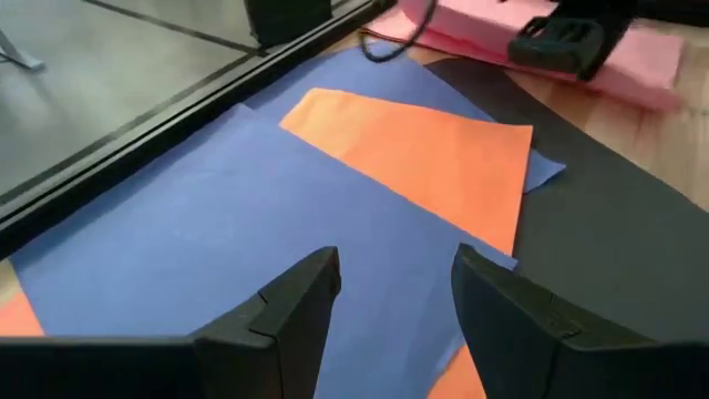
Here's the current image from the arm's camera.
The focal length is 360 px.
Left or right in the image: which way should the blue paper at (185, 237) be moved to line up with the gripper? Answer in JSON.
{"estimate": "right"}
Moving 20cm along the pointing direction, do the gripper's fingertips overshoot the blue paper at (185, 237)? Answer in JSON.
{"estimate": true}
